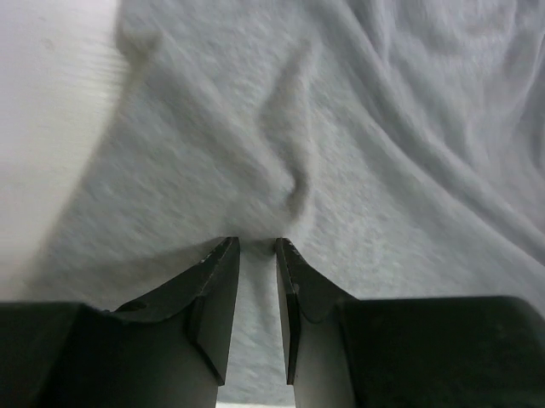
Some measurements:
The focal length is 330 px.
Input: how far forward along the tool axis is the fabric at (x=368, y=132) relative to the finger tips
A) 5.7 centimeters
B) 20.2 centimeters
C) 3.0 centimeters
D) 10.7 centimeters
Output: A
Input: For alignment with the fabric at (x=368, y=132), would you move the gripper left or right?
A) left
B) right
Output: B
